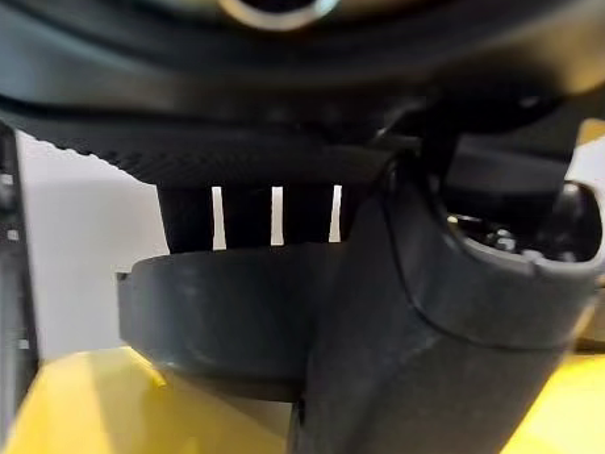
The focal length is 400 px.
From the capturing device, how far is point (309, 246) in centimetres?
9.1

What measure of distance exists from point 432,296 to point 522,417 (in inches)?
1.44

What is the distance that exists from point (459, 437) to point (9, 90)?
9.0cm

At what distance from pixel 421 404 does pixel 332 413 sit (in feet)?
0.055

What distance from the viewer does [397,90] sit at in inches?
2.21

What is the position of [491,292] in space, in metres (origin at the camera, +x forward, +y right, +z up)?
(0.054, 0.025, -0.009)

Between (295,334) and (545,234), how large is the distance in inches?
2.00

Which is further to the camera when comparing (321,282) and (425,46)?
(321,282)

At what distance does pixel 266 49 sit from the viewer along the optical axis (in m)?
0.052

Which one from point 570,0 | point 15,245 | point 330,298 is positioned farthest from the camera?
point 15,245

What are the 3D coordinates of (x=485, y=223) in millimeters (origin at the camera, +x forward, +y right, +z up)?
(64, 28, 0)

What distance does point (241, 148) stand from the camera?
66 millimetres

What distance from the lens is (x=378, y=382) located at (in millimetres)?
62

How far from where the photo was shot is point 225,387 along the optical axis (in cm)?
9.5

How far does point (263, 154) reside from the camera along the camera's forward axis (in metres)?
0.069

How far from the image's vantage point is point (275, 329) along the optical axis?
0.089m

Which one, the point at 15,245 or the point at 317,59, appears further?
the point at 15,245

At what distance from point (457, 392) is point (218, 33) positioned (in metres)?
0.061

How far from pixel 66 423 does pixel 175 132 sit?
13.5 cm

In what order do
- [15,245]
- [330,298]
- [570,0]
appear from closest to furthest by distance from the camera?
[570,0], [330,298], [15,245]

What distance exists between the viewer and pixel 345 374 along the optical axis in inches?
2.71

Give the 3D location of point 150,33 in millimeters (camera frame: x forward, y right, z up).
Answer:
(51, -19, 24)

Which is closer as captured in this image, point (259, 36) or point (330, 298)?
point (259, 36)
